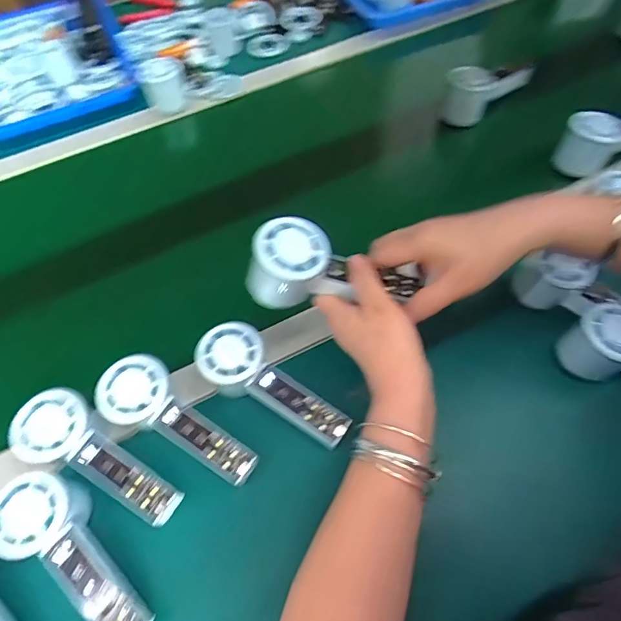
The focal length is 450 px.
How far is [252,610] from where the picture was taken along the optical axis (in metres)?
0.376

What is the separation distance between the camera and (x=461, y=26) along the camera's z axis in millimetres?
880

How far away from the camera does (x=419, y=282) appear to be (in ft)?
1.296

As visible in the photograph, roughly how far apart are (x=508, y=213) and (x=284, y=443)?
0.278 metres

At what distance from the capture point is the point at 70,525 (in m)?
0.355

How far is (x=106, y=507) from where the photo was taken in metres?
0.391

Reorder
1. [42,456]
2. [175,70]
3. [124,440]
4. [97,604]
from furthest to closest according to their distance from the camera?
[175,70] > [124,440] > [42,456] > [97,604]

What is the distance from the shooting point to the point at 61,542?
0.347 m

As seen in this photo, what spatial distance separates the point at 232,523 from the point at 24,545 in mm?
159

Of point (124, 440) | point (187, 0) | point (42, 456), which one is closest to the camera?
point (42, 456)

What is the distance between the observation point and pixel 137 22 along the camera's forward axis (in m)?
0.798

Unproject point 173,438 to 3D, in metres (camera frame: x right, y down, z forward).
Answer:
(-0.119, 0.111, 0.390)

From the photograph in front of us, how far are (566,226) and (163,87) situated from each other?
575 mm

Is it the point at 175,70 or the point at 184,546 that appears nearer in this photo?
the point at 184,546

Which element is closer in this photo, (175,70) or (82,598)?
(82,598)

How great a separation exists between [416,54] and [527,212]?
0.670m

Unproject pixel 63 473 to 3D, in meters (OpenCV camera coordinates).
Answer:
(-0.217, 0.143, 0.394)

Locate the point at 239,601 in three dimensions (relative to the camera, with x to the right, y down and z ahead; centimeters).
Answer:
(-6.0, 24.5, 37.7)

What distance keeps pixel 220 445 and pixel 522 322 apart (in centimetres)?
32.9

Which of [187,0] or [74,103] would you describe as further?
[187,0]

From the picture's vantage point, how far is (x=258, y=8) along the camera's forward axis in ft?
2.459

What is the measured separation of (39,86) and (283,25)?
414 millimetres

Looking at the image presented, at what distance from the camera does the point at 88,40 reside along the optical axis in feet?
2.410
